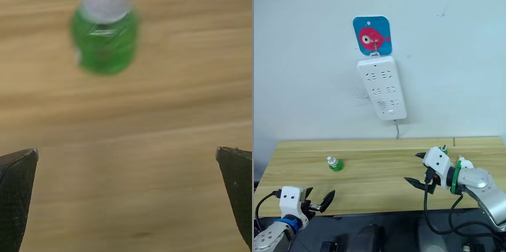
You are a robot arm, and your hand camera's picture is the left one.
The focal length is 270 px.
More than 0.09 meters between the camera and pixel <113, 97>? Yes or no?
Yes.
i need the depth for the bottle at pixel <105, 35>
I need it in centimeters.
Around 15.7 centimeters.
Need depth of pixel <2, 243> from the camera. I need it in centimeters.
Around 6.4 centimeters.
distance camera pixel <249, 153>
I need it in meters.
Around 0.089 meters.
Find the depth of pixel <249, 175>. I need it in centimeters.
Around 8.2 centimeters.
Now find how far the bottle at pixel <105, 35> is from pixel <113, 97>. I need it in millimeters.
Around 40 millimeters.
